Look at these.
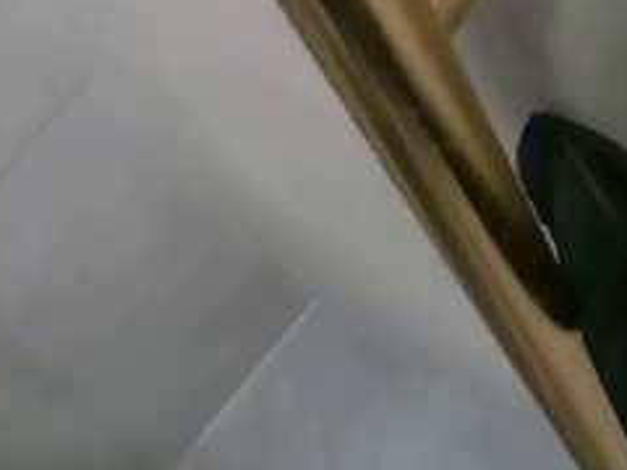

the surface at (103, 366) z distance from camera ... 71.6 cm.
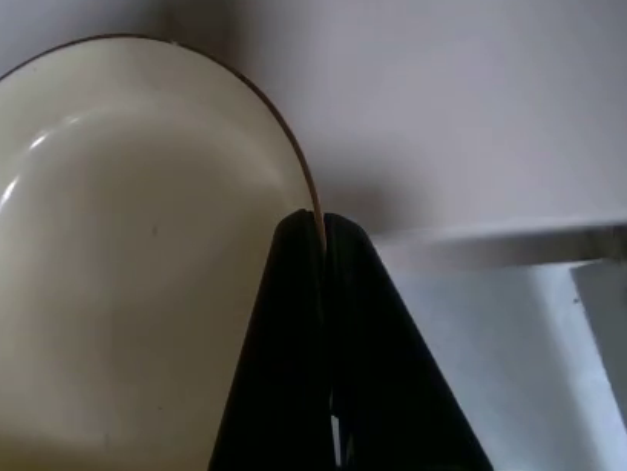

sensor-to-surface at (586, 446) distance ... 53.9 cm.
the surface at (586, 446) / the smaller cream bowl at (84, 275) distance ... 55.7 cm.
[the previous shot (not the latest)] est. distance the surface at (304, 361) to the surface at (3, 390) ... 31.6 cm.
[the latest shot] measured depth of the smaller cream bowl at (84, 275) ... 16.7 cm.
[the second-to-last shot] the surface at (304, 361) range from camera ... 88.1 cm.
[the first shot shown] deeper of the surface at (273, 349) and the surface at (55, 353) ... The surface at (273, 349).
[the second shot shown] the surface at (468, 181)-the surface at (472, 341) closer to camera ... The surface at (468, 181).
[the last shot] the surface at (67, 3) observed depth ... 21.4 cm.
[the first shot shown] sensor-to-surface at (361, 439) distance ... 83.0 cm.
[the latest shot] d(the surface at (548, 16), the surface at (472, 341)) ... 43.5 cm.
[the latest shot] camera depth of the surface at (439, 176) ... 18.3 cm.
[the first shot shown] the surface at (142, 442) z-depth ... 79.4 cm.
